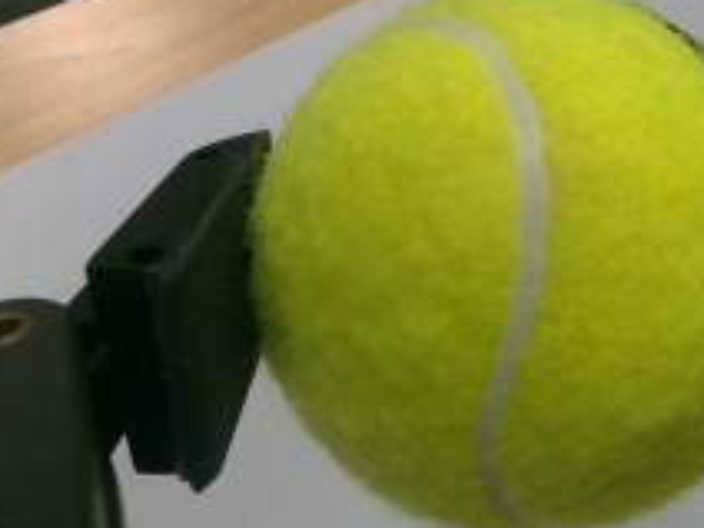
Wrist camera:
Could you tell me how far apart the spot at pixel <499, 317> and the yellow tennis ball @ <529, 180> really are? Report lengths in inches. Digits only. 0.6
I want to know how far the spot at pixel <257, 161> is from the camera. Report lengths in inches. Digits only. 4.2
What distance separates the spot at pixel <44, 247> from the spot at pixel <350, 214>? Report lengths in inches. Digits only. 8.8
